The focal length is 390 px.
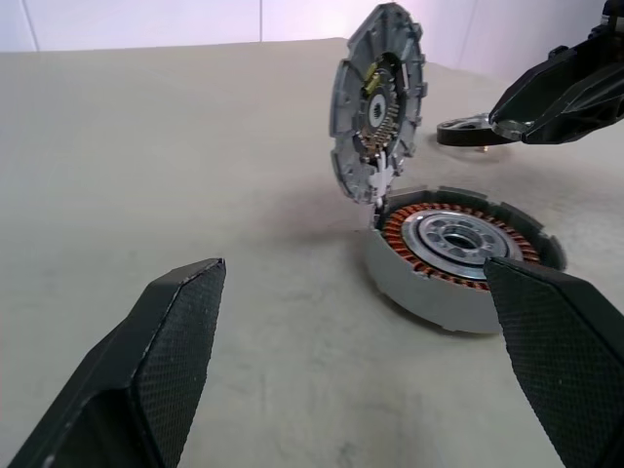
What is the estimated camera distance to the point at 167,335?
64 mm

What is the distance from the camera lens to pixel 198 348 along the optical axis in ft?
0.263

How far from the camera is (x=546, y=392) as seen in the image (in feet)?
0.243

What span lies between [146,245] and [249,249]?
0.152 feet

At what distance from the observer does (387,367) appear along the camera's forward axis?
13.0 centimetres

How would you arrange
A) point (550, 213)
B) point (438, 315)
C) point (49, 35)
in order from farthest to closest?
point (49, 35) > point (550, 213) > point (438, 315)

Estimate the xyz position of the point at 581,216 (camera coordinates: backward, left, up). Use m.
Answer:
(-0.211, -0.148, 0.012)

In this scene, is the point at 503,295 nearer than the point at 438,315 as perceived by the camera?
Yes

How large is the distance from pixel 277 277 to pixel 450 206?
90mm

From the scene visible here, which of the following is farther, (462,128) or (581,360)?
(462,128)

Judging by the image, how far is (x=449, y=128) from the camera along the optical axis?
296 mm

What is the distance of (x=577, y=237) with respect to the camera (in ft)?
0.652

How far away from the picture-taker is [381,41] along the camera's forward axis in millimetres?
133

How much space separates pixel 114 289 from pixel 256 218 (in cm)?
7.4

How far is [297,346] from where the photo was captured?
0.134 m

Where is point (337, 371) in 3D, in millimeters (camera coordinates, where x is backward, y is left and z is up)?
(-127, -8, -44)

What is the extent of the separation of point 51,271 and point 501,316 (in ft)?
0.545

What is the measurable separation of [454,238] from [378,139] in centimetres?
5.3

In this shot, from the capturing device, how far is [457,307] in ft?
0.434

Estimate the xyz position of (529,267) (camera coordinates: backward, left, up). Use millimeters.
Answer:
(-83, -47, -6)

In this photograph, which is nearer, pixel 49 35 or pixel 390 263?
pixel 390 263

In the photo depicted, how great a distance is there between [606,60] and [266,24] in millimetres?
609

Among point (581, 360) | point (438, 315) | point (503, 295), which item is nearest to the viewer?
point (581, 360)
